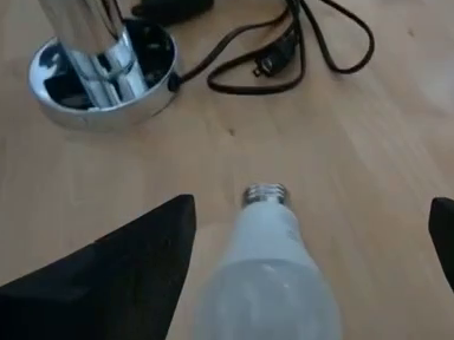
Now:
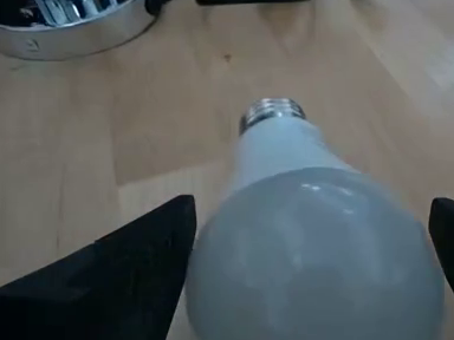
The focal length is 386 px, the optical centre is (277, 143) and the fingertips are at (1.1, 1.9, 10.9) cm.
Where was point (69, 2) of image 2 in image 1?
[109, 85]
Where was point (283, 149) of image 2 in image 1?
[265, 235]
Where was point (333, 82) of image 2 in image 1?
[313, 157]
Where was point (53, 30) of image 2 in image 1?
[100, 111]
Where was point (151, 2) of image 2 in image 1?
[172, 83]
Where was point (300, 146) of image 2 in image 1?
[278, 235]
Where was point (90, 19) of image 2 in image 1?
[128, 102]
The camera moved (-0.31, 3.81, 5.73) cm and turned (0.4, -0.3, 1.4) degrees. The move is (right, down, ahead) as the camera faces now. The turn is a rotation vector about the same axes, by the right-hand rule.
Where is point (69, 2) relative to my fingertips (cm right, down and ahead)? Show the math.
Match in image 1: (109, 85)
Lens distortion: small
With the camera's turn undone = (109, 85) rotated by (-0.4, 0.3, -1.4) degrees = (110, 92)
Parallax in y = 92 - 2 = 90 px
Pixels from centre = 92 - 143 = -51 px
Depth = (focal length * move down - pixels from centre * move ahead) / parallax = (386 * 3.81 - (-51) * 5.73) / 90 = (1470.66 - (-292.23)) / 90 = 1762.89 / 90 = 19.6 cm
Right of the camera = (x - centre x) * depth / focal length = (69 - 277) * 19.6 / 386 = -10.6 cm
Down from the camera = (y - centre y) * depth / focal length = (2 - 143) * 19.6 / 386 = -7.2 cm
From the fingertips = (right, down, depth) - fingertips = (-10.6, -7.2, 19.6) - (1.1, 1.9, 10.9) = (-11.7, -9.1, 8.7) cm
Is that point where the fingertips would close? no
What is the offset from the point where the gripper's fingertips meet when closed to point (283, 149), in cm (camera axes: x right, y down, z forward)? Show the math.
Match in image 1: (265, 235)
Lens distortion: small
With the camera's turn undone = (265, 235) rotated by (-0.4, 0.3, -1.4) degrees = (269, 238)
Parallax in y = 238 - 149 = 89 px
Pixels from centre = 238 - 143 = 95 px
Depth = (focal length * move down - pixels from centre * move ahead) / parallax = (386 * 3.81 - 95 * 5.73) / 89 = (1470.66 - 544.35) / 89 = 926.31 / 89 = 10.4 cm
Right of the camera = (x - centre x) * depth / focal length = (283 - 277) * 10.4 / 386 = 0.2 cm
Down from the camera = (y - centre y) * depth / focal length = (149 - 143) * 10.4 / 386 = 0.2 cm
From the fingertips = (right, down, depth) - fingertips = (0.2, 0.2, 10.4) - (1.1, 1.9, 10.9) = (-0.9, -1.7, -0.5) cm
Is that point where the fingertips would close? maybe
